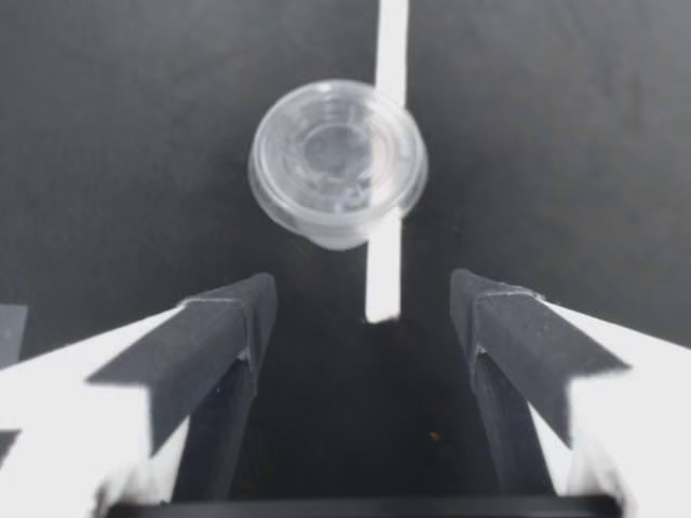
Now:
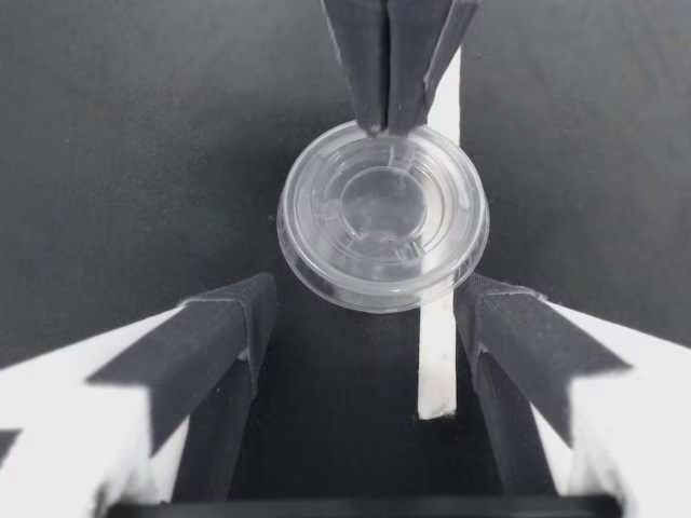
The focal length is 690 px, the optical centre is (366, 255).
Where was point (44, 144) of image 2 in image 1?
[44, 98]
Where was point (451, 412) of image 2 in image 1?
[392, 323]
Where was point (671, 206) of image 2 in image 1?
[585, 155]
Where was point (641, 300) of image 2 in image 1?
[556, 232]
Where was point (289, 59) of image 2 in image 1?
[259, 27]
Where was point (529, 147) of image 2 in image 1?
[466, 104]
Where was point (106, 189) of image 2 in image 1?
[99, 137]
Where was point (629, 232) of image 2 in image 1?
[549, 176]
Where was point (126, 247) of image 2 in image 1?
[117, 187]
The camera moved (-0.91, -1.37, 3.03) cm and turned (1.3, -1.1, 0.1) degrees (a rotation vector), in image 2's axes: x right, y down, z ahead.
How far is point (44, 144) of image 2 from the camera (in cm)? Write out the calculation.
In image 1: (44, 98)
Lens distortion: small
Corrected for the turn = (44, 98) rotated by (-1.3, 1.1, -0.1) degrees = (61, 116)
Shift in y = 116 − 144 = -28 px
Pixels from centre = 116 − 255 = -139 px
Depth = (focal length × move down − pixels from centre × move ahead) / shift = (690 × (-1.37) − (-139) × 3.03) / (-28) = (-945.3 − (-421.17)) / (-28) = -524.13 / (-28) = 18.7 cm
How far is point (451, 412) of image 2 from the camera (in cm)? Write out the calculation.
In image 1: (392, 323)
Lens distortion: small
Corrected for the turn = (392, 323) rotated by (-1.3, 1.1, -0.1) degrees = (405, 339)
Shift in y = 339 − 412 = -73 px
Pixels from centre = 339 − 255 = 84 px
Depth = (focal length × move down − pixels from centre × move ahead) / shift = (690 × (-1.37) − 84 × 3.03) / (-73) = (-945.3 − 254.52) / (-73) = -1199.82 / (-73) = 16.4 cm
